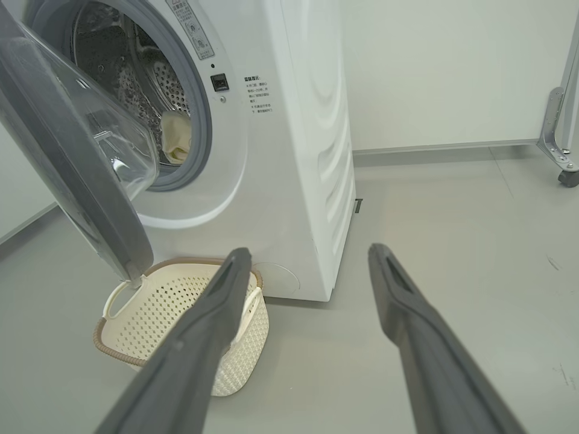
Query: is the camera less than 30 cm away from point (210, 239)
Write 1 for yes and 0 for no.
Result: 0
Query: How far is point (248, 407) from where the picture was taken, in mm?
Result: Somewhere near 510 mm.
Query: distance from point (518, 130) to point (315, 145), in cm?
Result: That's roughly 81.6 cm.
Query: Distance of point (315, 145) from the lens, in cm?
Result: About 50.5 cm.
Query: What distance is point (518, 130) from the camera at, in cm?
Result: 90.0 cm, roughly.
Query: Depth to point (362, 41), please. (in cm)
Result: I'd say 86.5 cm.
